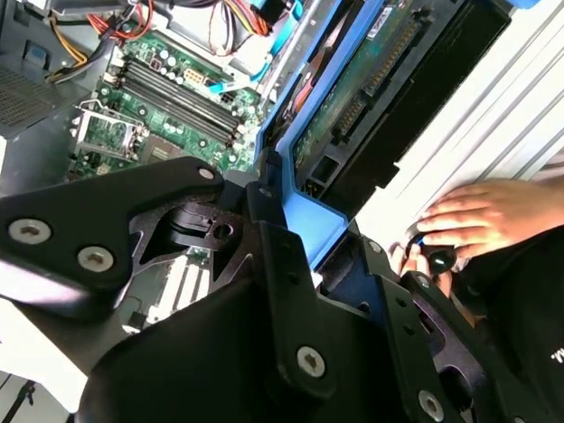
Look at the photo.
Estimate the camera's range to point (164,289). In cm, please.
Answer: 43.3 cm
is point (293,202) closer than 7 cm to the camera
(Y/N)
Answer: N
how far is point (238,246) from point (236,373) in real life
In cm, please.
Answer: 5.4 cm
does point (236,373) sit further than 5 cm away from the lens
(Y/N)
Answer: Y
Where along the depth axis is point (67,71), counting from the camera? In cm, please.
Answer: 35.7 cm
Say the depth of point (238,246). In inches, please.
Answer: 4.5 in
